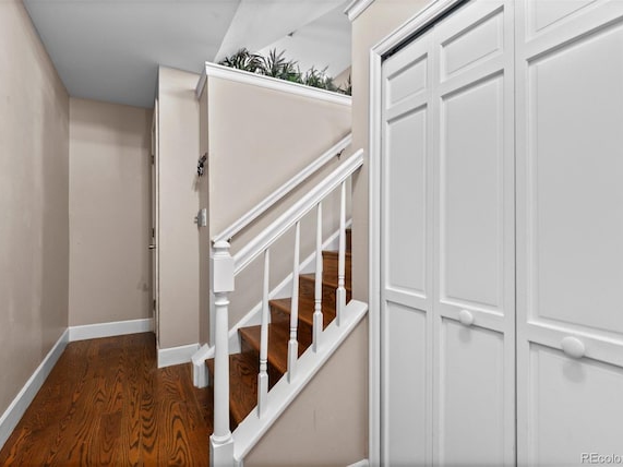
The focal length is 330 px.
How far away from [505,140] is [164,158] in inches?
92.0

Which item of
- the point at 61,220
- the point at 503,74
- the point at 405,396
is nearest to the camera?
the point at 503,74

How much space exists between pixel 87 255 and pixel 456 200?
3348 millimetres

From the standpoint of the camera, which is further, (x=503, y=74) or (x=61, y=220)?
(x=61, y=220)

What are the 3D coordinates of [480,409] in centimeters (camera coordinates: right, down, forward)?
(54, 56, 107)

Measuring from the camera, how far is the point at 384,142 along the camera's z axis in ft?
4.65

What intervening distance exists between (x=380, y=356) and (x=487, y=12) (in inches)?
50.9

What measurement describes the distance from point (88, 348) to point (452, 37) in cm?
344

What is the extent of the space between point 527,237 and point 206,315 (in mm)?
2073

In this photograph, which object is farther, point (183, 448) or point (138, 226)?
point (138, 226)

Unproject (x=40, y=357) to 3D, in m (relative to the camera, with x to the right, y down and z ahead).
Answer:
(-1.86, 0.85, 2.23)

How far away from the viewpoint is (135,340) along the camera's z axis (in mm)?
3080

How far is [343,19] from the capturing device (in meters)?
3.04

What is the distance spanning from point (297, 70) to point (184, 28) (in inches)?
36.0

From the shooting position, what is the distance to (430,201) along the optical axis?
1.22m

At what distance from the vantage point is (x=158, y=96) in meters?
2.54

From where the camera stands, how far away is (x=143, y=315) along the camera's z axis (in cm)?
336

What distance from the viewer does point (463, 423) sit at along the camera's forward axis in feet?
3.68

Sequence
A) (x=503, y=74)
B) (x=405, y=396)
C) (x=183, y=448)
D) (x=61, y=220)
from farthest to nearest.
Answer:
(x=61, y=220) > (x=183, y=448) > (x=405, y=396) > (x=503, y=74)

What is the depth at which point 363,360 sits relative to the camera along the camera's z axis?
147 centimetres

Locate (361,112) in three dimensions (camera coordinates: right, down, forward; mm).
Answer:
(224, -542, 1502)

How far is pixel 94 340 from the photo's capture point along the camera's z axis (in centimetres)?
307

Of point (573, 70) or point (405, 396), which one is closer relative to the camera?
point (573, 70)
